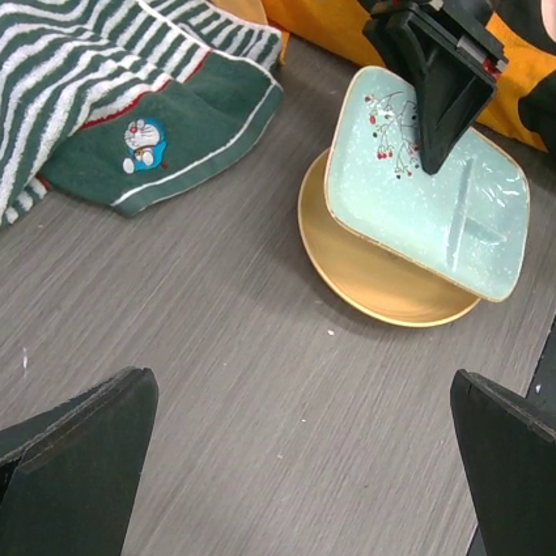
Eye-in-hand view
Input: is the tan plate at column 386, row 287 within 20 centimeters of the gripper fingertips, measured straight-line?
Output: No
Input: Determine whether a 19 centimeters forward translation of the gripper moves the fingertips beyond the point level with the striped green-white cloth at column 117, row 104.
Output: No
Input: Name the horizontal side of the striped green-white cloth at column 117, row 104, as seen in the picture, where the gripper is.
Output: Right
